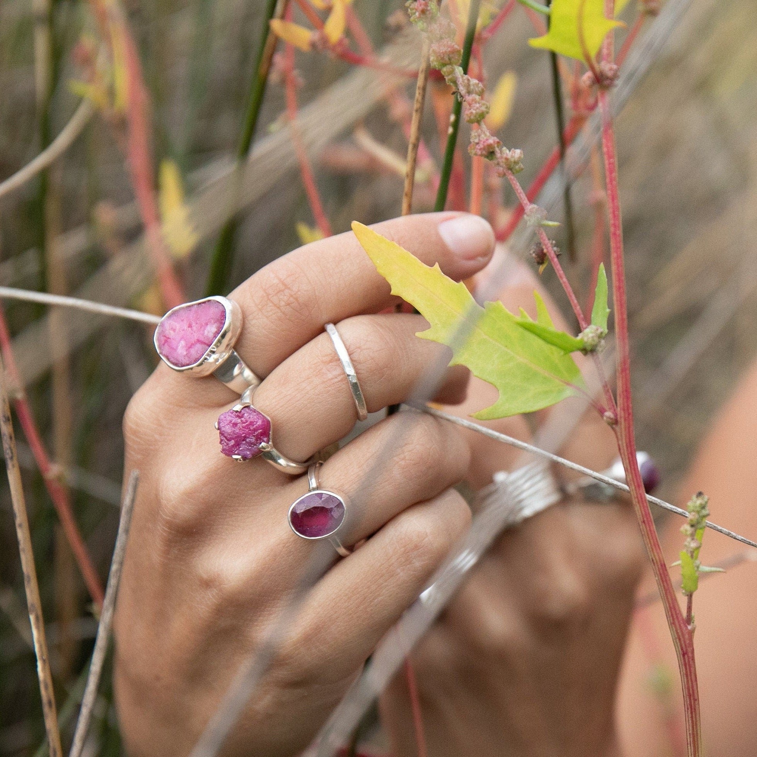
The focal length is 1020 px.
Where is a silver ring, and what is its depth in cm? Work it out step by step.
Position in the image: (205, 341)
Endpoints: (167, 312), (257, 384)
Size in the image = √((257 − 167)² + (384 − 312)²) = 115 px
Real size ≈ 2.2 cm
Distance = focal length × real size ÷ size in the image = 1020 × 2.2 ÷ 115 = 19.5 cm
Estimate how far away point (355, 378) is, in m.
0.191
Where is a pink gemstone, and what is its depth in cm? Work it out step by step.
Position in the image: (190, 331)
Endpoints: (161, 357), (222, 304)
Size in the image = √((222 − 161)² + (357 − 304)²) = 81 px
Real size ≈ 1.5 cm
Distance = focal length × real size ÷ size in the image = 1020 × 1.5 ÷ 81 = 18.9 cm
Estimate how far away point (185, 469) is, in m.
0.203
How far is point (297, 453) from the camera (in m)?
0.196
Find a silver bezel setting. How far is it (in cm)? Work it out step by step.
Position in the image: (217, 344)
Endpoints: (177, 370), (239, 306)
Size in the image = √((239 − 177)² + (370 − 306)²) = 89 px
Real size ≈ 1.7 cm
Distance = focal length × real size ÷ size in the image = 1020 × 1.7 ÷ 89 = 19.5 cm
